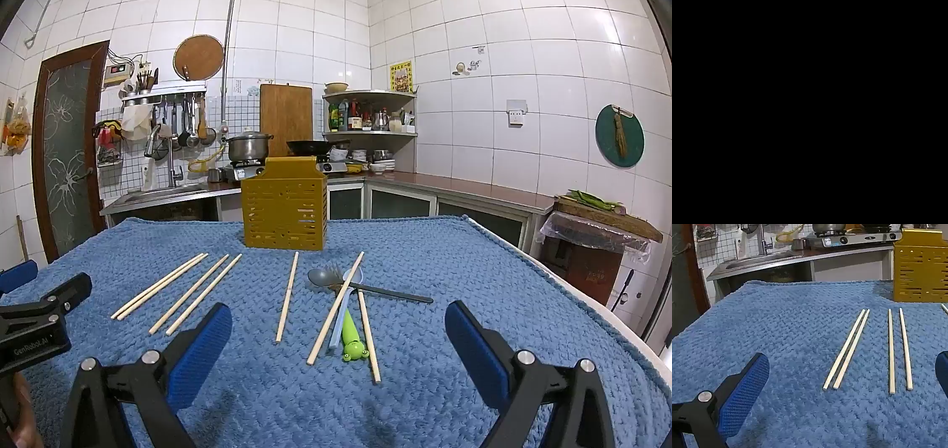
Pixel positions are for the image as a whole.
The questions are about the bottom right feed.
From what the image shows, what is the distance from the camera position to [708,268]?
145.6 cm

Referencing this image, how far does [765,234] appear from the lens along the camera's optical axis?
1.427 m

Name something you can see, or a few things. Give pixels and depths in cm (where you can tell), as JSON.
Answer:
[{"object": "sink counter", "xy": [759, 260]}, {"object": "blue towel", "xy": [753, 325], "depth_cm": 41.0}, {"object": "yellow slotted utensil holder", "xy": [926, 273], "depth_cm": 36.5}]

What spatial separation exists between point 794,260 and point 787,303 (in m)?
0.669

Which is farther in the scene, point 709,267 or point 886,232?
point 709,267

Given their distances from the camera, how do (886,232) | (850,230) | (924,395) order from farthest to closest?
(850,230), (886,232), (924,395)

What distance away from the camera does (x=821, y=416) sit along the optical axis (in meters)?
0.207

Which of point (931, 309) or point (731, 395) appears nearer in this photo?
point (731, 395)

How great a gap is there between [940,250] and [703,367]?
501 millimetres

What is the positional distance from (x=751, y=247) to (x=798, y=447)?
1.579m

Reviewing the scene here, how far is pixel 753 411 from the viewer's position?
22.2 cm

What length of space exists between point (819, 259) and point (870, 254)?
0.387 m

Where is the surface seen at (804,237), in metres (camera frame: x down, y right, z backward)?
(-0.771, -0.066, -1.474)

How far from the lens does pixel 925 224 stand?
1539mm

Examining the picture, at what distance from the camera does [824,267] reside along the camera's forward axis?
1206 mm

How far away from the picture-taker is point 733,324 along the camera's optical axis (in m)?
0.423

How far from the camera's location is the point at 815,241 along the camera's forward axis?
50.21 inches

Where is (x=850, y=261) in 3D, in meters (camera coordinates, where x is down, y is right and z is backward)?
(-0.490, 0.261, -1.249)
